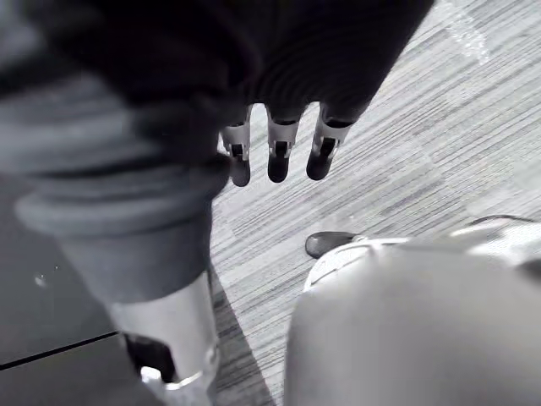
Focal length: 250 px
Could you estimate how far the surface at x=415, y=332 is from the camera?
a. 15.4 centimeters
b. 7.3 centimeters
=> a. 15.4 centimeters
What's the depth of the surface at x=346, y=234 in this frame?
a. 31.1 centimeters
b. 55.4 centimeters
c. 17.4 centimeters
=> b. 55.4 centimeters
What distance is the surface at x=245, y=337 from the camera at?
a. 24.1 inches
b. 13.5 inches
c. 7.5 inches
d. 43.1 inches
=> a. 24.1 inches
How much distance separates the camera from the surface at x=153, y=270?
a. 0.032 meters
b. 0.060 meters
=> b. 0.060 meters
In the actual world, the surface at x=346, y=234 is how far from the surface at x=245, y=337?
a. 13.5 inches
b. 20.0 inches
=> a. 13.5 inches
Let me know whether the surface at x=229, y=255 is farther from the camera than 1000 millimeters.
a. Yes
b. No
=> b. No
